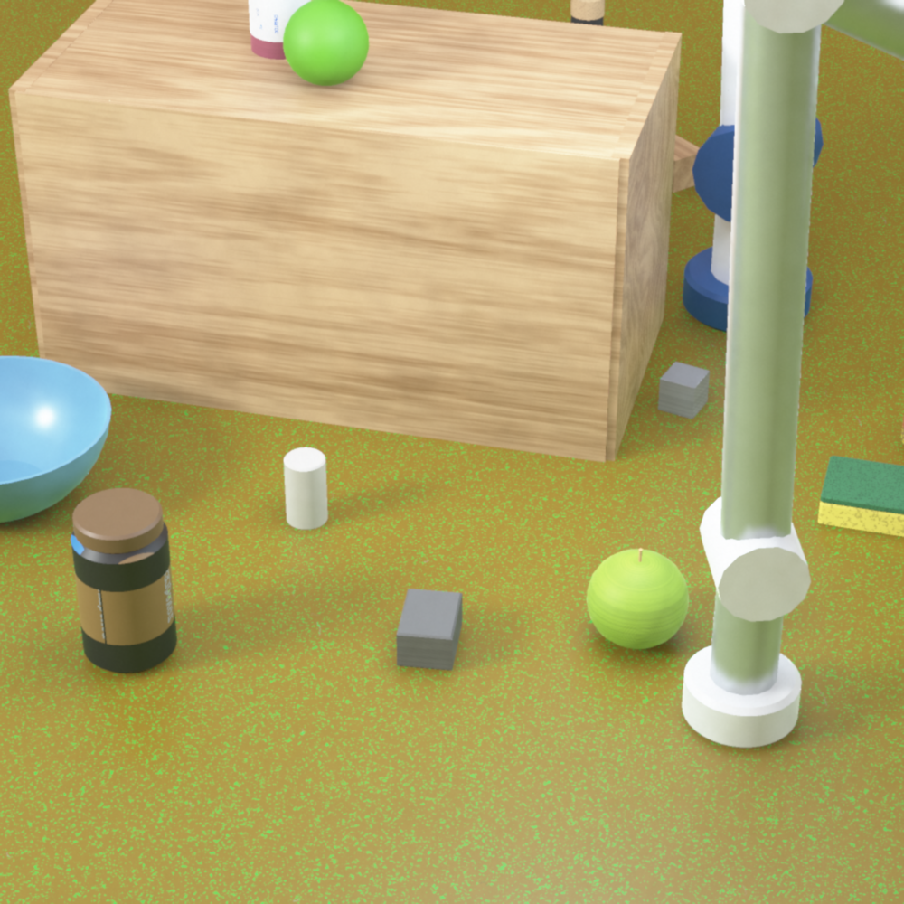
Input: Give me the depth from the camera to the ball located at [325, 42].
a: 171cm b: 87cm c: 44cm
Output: a
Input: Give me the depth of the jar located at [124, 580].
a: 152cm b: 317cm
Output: a
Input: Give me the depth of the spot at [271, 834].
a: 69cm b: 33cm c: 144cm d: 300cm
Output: c
